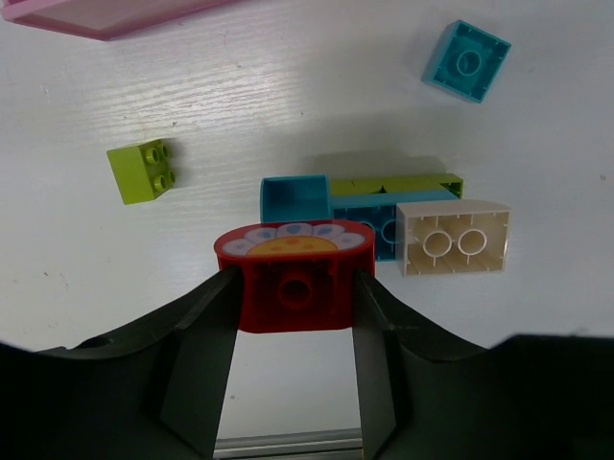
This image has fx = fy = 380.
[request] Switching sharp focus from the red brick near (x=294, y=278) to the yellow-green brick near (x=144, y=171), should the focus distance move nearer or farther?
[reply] farther
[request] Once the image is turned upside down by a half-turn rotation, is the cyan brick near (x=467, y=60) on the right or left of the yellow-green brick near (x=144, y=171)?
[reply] left
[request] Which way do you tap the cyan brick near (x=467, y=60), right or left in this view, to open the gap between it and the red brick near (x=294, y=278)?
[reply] right
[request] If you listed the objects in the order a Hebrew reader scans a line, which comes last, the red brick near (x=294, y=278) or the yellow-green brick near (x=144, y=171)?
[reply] the yellow-green brick
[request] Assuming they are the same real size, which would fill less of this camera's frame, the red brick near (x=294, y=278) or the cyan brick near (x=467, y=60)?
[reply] the cyan brick
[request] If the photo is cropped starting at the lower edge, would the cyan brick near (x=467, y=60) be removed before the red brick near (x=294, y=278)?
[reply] no
